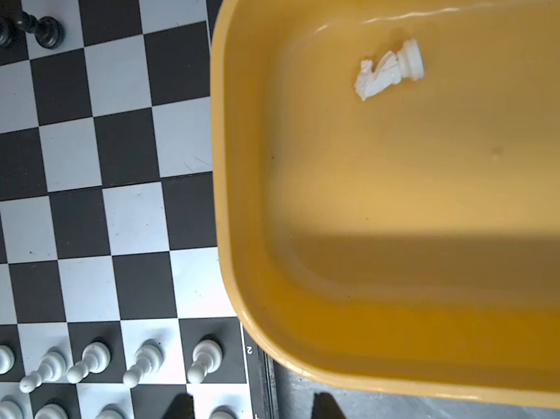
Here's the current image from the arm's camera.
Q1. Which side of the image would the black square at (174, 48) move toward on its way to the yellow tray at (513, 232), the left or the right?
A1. right

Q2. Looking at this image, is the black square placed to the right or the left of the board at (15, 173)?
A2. right

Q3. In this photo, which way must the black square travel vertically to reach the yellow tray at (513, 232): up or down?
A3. down

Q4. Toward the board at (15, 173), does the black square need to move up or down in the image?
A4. down

